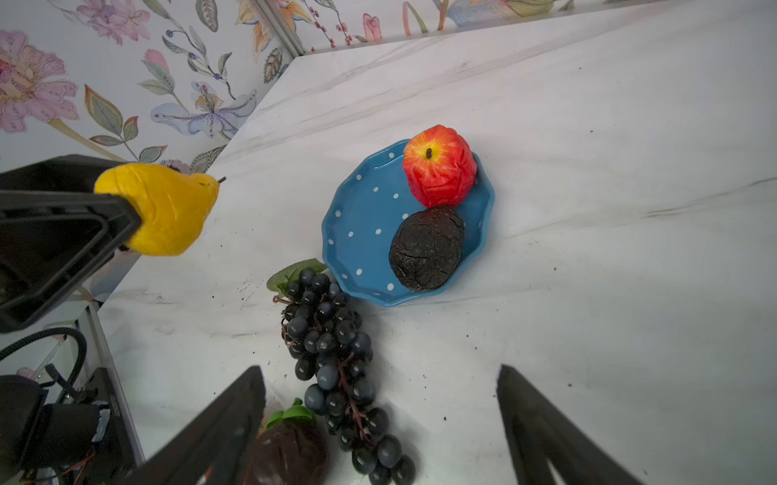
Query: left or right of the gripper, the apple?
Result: Confirmed: right.
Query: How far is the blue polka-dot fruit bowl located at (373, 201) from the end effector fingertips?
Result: 261 mm in a straight line.
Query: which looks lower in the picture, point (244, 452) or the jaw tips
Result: Point (244, 452) is lower in the picture.
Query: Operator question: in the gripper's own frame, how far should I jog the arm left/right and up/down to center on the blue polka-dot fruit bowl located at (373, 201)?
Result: Shift 10 mm left and 31 mm down.
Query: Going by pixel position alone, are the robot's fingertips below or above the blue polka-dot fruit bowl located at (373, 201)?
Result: In the photo, the robot's fingertips are below the blue polka-dot fruit bowl located at (373, 201).
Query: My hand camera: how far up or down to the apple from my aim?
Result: 31 mm up in the wrist view.
